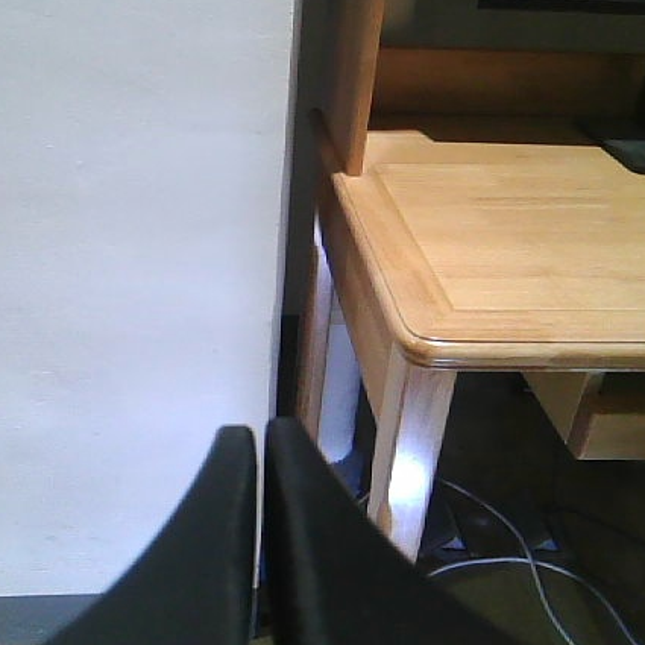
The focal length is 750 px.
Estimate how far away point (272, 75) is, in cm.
69.3
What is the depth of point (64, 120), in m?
0.703
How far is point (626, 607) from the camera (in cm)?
119.9
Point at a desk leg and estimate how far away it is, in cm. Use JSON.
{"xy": [416, 401], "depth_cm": 55.5}
